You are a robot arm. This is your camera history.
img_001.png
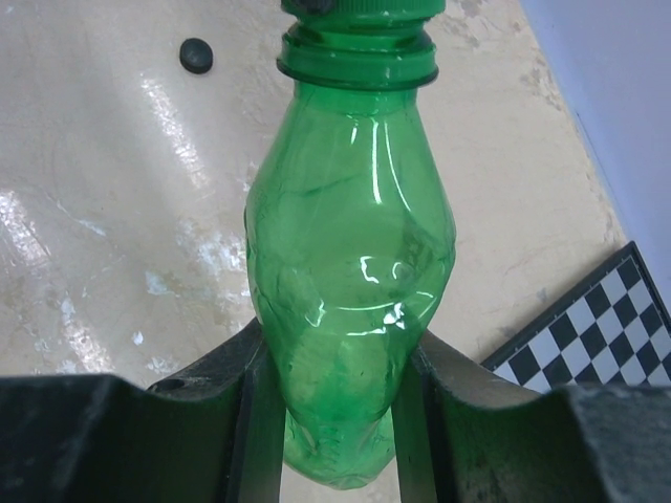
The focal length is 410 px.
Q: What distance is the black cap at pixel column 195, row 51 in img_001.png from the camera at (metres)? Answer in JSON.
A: {"value_m": 0.378}
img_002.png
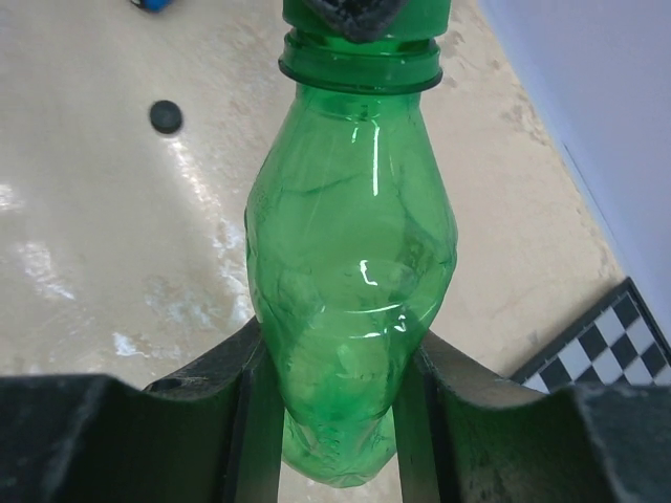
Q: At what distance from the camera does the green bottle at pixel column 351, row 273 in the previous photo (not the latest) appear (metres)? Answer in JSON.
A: {"value_m": 0.086}
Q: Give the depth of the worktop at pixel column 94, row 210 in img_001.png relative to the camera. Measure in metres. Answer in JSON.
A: {"value_m": 0.347}
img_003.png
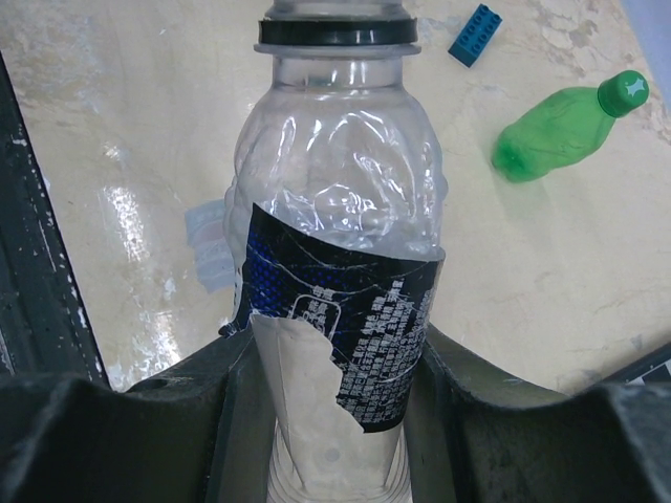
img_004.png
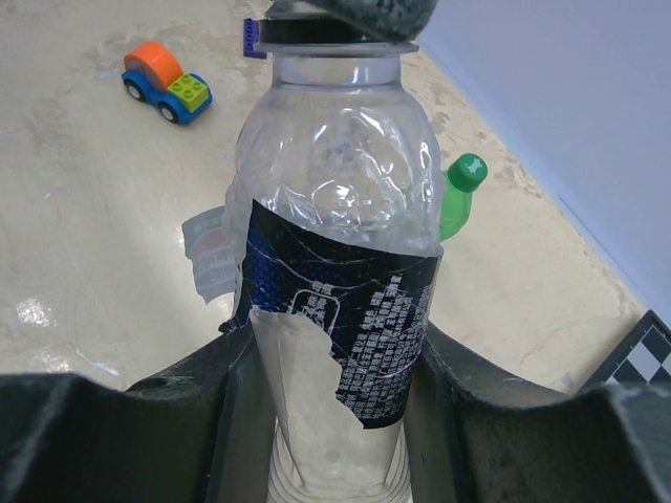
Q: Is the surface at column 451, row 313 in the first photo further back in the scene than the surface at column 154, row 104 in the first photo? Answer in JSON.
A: {"value": true}
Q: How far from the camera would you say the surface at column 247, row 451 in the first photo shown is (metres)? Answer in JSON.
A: {"value_m": 0.074}
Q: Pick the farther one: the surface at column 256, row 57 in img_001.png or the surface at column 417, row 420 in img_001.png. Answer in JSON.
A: {"value": "surface at column 256, row 57 in img_001.png"}
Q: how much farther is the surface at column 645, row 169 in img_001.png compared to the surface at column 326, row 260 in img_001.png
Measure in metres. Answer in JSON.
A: {"value_m": 0.459}
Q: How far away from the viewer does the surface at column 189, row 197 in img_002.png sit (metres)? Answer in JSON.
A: {"value_m": 0.393}
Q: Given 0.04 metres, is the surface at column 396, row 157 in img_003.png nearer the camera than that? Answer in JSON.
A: {"value": false}
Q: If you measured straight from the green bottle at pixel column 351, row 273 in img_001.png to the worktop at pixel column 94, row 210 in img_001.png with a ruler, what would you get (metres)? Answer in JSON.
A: {"value_m": 0.340}
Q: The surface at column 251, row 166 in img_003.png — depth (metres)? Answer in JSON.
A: {"value_m": 0.078}
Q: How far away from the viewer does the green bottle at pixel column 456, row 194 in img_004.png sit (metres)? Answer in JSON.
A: {"value_m": 0.377}
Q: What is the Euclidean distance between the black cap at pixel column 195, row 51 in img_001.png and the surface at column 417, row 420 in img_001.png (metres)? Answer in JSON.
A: {"value_m": 0.397}
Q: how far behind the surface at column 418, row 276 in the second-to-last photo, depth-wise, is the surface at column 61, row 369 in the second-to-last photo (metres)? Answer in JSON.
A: {"value_m": 0.265}
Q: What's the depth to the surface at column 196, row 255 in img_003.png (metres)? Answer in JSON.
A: {"value_m": 0.382}
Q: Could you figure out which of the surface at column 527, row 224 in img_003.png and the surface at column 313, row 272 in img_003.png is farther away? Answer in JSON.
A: {"value": "surface at column 527, row 224 in img_003.png"}
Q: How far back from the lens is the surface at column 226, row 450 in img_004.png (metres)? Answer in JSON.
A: {"value_m": 0.071}
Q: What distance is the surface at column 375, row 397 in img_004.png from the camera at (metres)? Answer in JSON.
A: {"value_m": 0.088}
